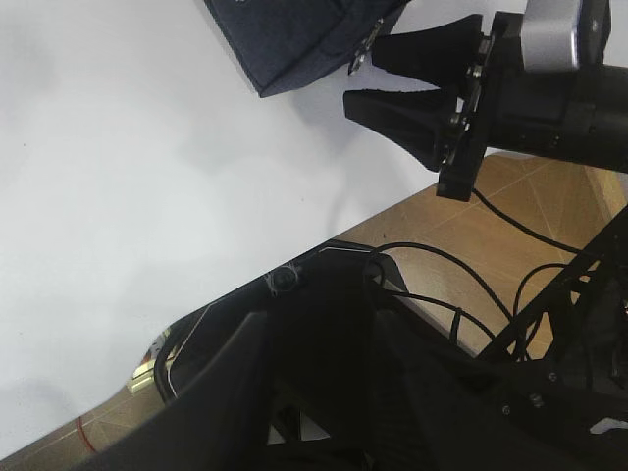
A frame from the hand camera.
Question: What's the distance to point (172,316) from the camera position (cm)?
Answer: 33.2

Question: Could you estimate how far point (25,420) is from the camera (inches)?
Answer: 11.7

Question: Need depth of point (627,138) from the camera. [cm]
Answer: 21.9

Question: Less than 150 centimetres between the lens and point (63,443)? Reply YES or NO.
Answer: YES

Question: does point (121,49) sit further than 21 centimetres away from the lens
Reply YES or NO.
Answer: YES

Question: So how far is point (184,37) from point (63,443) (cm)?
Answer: 102.8

